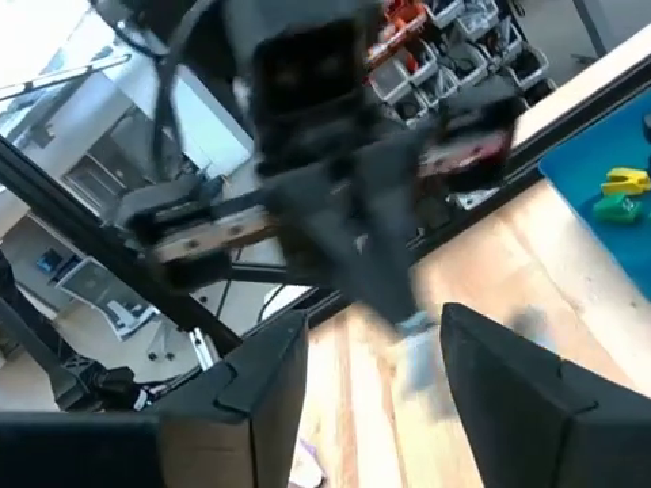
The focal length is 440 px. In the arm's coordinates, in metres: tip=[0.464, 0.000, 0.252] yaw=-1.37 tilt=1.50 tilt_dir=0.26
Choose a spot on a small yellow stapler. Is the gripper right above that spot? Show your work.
Small yellow stapler: at (629, 182)
Spot straight below the gripper: below the picture
Error right in the picture ≈ 0.169 m
Error up in the picture ≈ 0.300 m
Picture right, in the arm's axes = (cos(yaw), sin(yaw)) = (cos(-1.37), sin(-1.37)) = (0.199, -0.980)
Picture up, in the arm's axes = (-sin(yaw), cos(yaw)) = (0.980, 0.199)
Move = error right * picture right + error up * picture up = 0.169 * (0.199, -0.980) + 0.300 * (0.980, 0.199) = (0.328, -0.106) m
New position = tip + move = (0.464, 0.000) + (0.328, -0.106) = (0.792, -0.106) m
Distance to move = sqrt(0.328^2 + (-0.106)^2) = 0.345 m
Lined up (within 0.02 m)? 0.345 >= 0.02, so no
